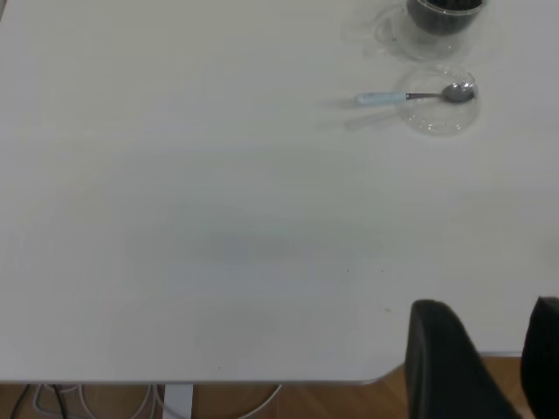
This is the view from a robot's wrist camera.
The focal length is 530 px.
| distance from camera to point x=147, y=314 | 0.47 meters. |
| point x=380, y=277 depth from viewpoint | 0.48 meters. |
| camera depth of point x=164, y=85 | 0.57 meters. |
